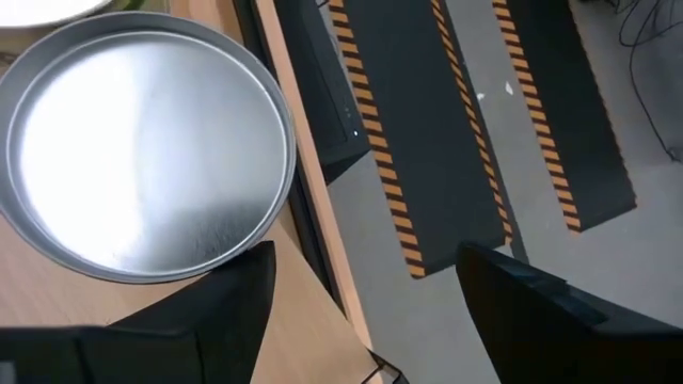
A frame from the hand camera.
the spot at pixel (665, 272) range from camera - 1.86 meters
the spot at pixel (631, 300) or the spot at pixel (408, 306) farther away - the spot at pixel (631, 300)
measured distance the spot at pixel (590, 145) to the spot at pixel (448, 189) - 0.96 meters
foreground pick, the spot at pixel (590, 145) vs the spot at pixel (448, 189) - the spot at pixel (448, 189)
